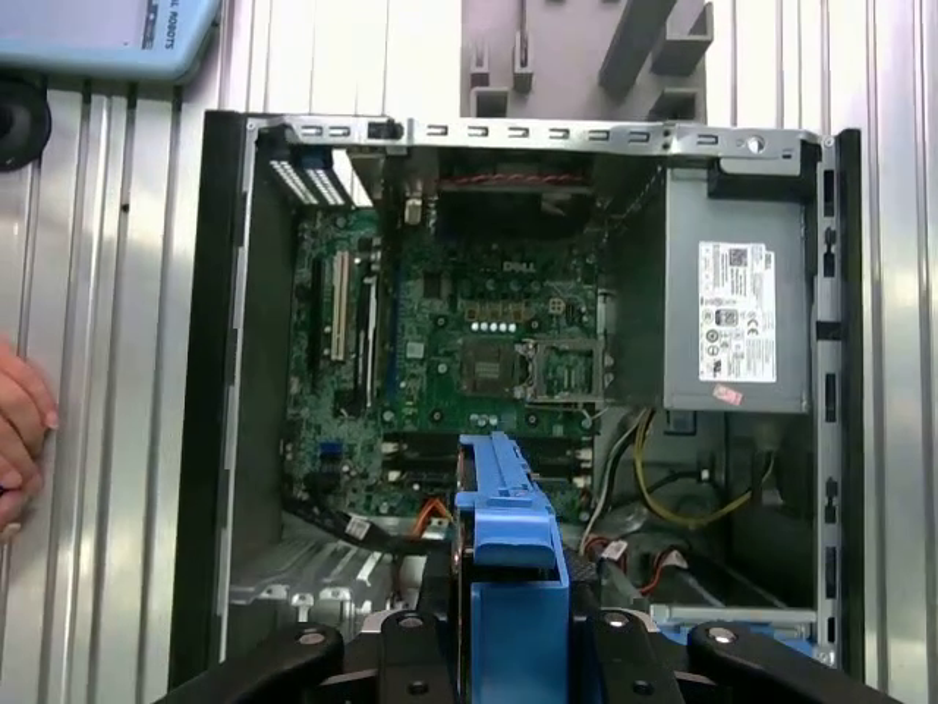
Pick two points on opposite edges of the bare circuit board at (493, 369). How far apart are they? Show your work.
Physical size ≈ 24.7 cm
Edges: (292, 357), (605, 377)
Apparent size = √((605 - 292)² + (377 - 357)²) = 314 px
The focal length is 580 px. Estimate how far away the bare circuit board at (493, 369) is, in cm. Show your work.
Distance = focal length · physical size / apparent size = 580 · 24.7 / 314 = 45.6 cm
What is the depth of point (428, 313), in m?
0.469
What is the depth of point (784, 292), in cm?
32.2
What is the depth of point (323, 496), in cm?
44.4
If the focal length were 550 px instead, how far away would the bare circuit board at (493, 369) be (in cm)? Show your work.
Distance = focal length · physical size / apparent size = 550 · 24.7 / 314 = 43.3 cm
